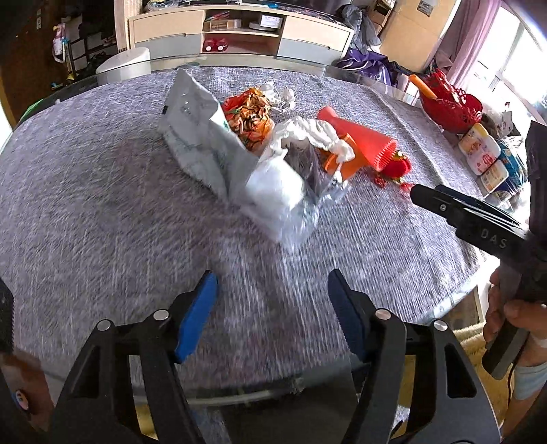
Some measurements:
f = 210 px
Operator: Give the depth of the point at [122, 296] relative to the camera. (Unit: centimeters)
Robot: Maybe 10.2cm.
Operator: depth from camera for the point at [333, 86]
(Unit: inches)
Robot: The depth is 12.2in.
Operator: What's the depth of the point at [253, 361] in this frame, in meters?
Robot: The camera is 0.102m from the point at [253, 361].
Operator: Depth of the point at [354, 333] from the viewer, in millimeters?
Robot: Roughly 74mm from the viewpoint.
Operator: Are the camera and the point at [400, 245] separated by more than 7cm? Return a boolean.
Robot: True
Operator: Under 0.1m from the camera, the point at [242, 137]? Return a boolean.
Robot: False
